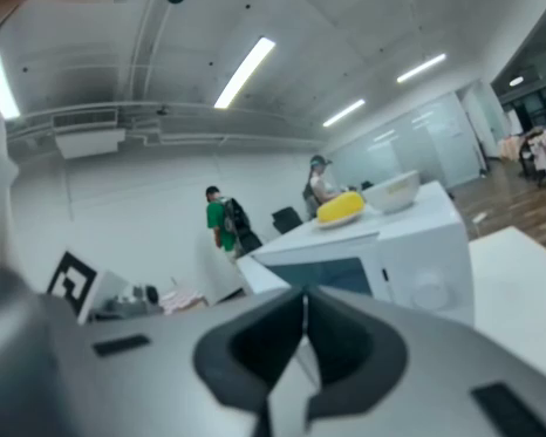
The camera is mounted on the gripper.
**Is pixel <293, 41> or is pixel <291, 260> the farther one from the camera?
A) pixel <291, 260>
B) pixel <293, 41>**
B)

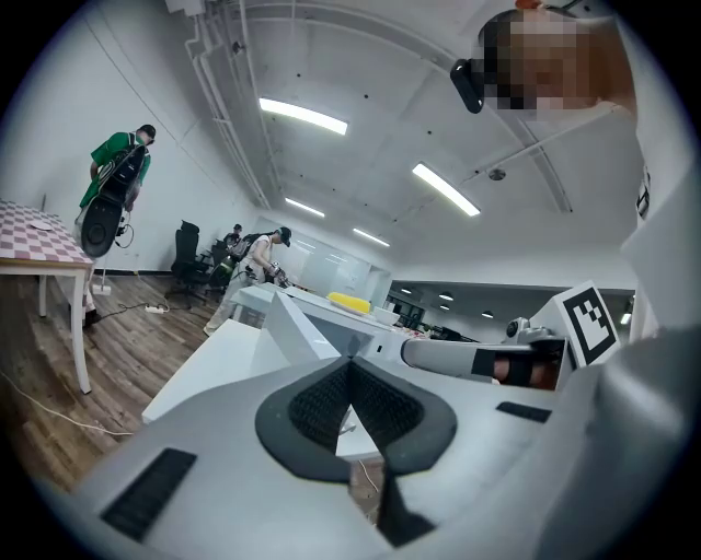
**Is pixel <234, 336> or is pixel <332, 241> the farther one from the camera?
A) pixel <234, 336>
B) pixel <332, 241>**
B)

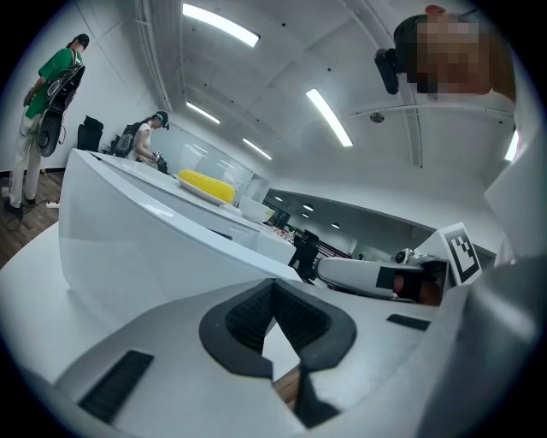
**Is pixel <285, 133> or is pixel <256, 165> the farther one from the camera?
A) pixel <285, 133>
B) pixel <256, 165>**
B)

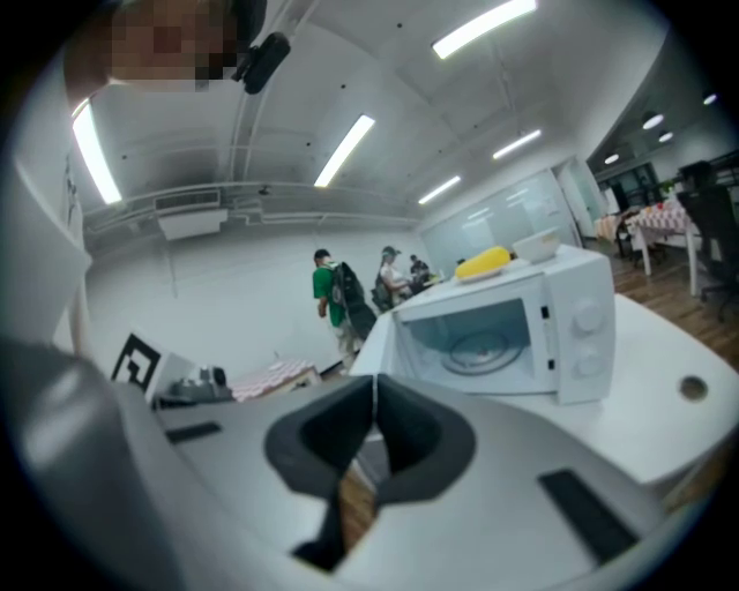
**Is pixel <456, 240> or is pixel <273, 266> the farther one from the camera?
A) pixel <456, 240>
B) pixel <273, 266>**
A)

